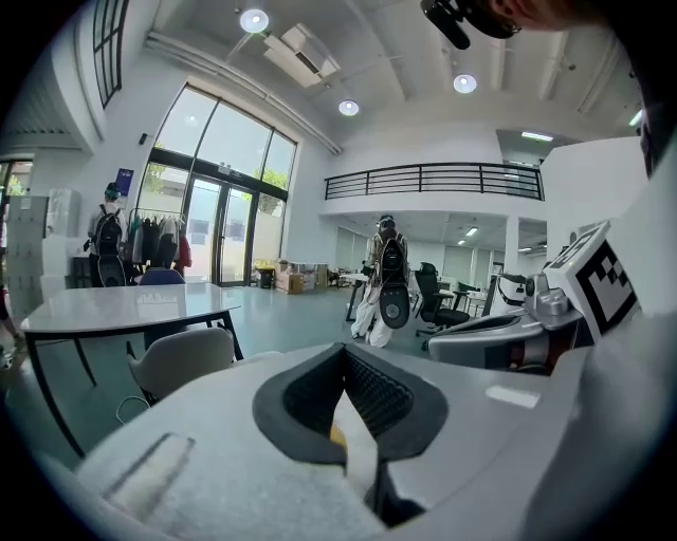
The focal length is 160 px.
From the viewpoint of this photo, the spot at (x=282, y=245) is 4.26 meters away.
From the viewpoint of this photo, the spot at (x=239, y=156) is 2.90 meters away.
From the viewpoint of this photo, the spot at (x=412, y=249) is 6.83 meters away.
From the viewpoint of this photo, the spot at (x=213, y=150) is 2.37 meters away.
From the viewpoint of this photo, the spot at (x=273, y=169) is 3.73 meters away.
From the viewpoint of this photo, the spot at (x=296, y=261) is 4.53 meters away.
